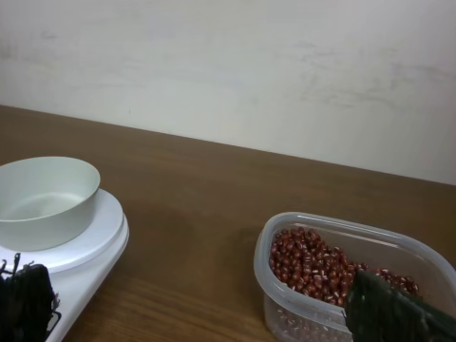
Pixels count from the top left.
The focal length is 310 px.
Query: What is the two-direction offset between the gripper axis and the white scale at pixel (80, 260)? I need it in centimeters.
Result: 11.7 centimeters left, 12.6 centimeters down.
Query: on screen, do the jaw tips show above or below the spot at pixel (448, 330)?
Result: Above.
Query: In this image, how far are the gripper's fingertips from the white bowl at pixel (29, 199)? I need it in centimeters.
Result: Approximately 32.2 centimeters.
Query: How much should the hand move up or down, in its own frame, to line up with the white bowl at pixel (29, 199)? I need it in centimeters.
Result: 10.4 centimeters down.
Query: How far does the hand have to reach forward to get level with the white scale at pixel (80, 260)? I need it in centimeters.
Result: Approximately 15.5 centimeters.
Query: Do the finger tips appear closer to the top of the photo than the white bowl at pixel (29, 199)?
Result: No.
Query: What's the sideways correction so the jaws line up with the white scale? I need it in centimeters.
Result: 11.7 centimeters left.
